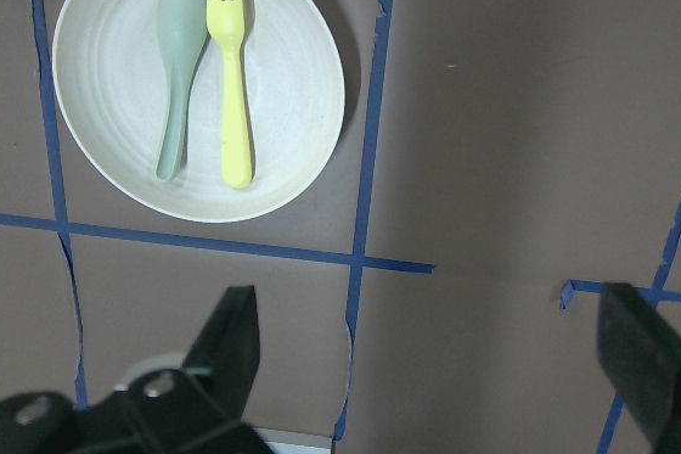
**Question:** Does the plate @ (108, 77) lie left or right of the jaws?
**Answer:** Left.

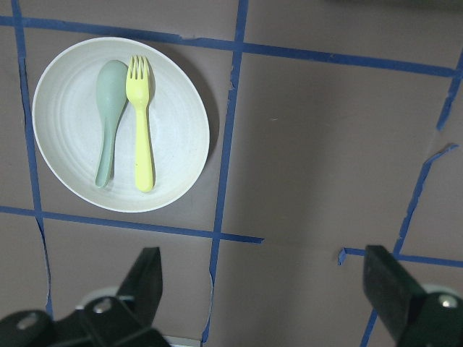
**Question:** Does the grey-green spoon @ (109, 115) lie left or right of the jaws?
**Answer:** Left.

